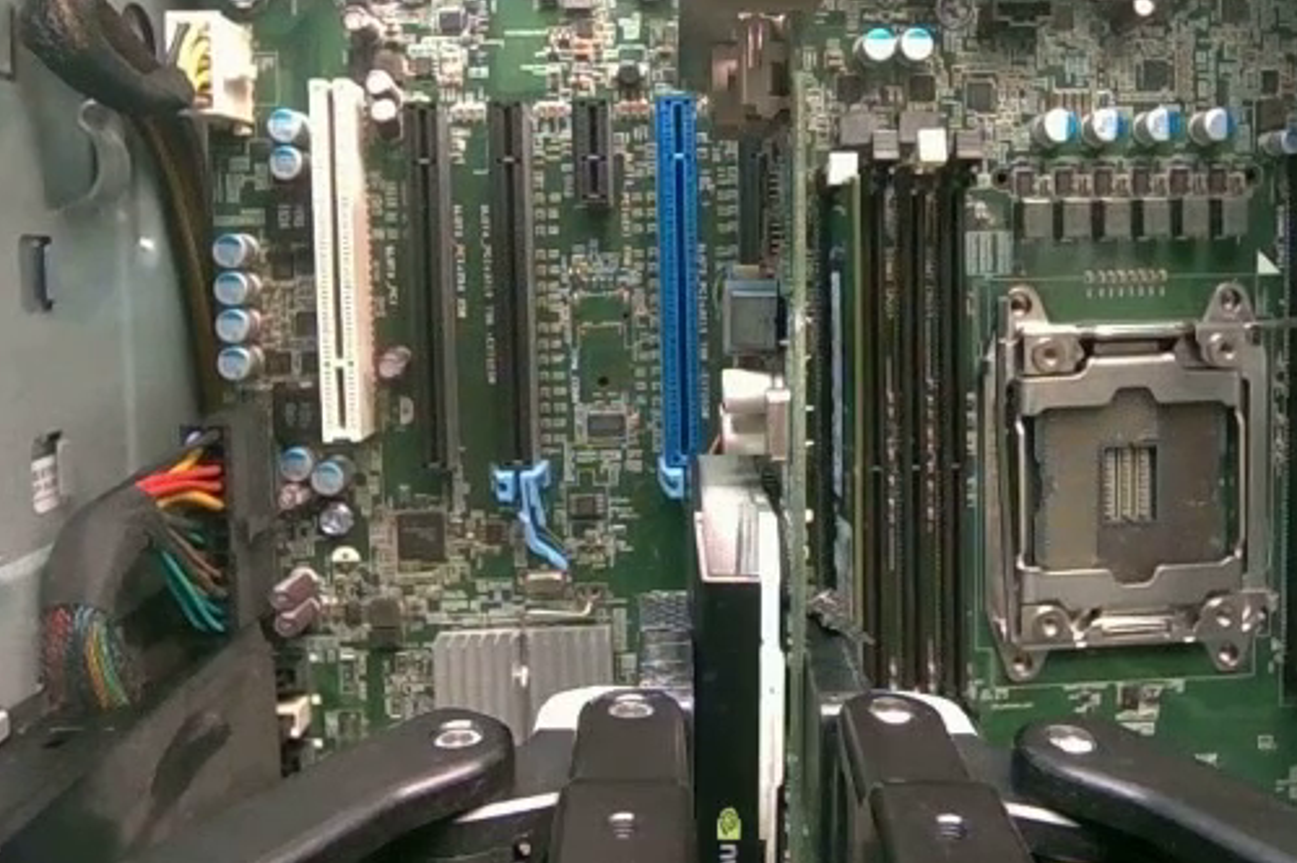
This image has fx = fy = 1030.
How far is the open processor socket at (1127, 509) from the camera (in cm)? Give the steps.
True size ≈ 8.4 cm
Opposite edges: (1123, 323), (1130, 646)
Size in pixels = sqrt((1130 - 1123)^2 + (646 - 323)^2) = 323 px
Distance = focal length * true size / size in pixels = 1030 * 8.4 / 323 = 26.8 cm
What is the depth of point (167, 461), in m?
0.221
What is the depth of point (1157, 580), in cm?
26.4
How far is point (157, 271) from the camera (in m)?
0.239
